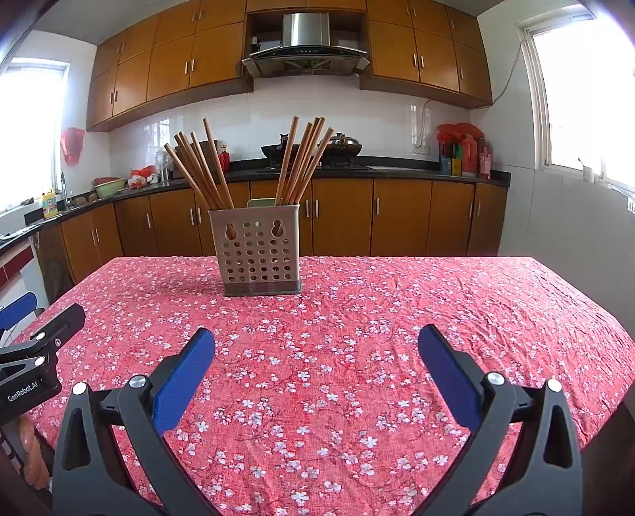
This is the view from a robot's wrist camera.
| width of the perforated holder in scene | 13 cm |
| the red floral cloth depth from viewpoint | 19 cm |
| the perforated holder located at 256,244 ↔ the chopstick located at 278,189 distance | 9 cm |
